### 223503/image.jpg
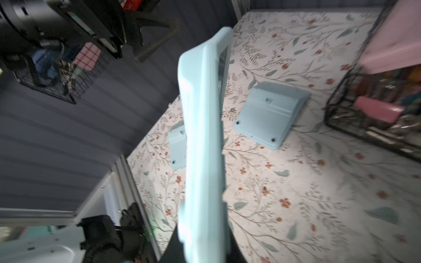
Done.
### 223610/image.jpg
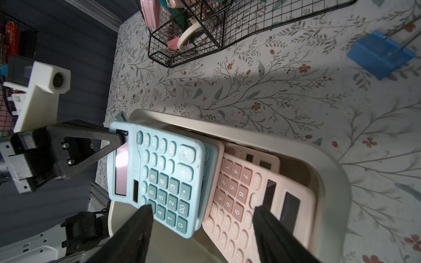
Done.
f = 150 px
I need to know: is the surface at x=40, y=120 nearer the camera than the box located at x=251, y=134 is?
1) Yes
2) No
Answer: 2
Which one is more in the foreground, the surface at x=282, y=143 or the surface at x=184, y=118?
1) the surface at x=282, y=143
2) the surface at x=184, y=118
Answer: 1
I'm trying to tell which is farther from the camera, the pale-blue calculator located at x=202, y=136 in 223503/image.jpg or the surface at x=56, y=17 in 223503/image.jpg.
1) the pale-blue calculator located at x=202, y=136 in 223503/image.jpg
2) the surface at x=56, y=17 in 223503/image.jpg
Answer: 2
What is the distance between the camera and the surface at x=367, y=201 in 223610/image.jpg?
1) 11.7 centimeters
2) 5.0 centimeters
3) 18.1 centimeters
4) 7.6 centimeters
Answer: 3
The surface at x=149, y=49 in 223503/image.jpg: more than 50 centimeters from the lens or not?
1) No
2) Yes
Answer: 1
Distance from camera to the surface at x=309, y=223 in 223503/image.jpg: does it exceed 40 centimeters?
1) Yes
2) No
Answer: 2
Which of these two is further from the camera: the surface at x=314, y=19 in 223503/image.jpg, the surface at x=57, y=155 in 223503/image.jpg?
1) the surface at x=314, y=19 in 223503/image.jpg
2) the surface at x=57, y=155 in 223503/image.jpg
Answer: 2
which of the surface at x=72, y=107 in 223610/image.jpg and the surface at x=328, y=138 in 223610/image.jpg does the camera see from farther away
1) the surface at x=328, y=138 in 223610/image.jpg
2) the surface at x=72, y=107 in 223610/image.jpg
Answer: 2
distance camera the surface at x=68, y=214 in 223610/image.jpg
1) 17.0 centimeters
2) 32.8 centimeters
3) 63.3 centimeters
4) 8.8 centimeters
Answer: 3
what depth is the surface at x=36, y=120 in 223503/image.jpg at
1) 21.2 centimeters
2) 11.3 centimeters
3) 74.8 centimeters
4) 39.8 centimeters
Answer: 4
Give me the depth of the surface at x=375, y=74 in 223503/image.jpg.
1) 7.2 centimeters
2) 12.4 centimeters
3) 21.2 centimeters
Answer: 3
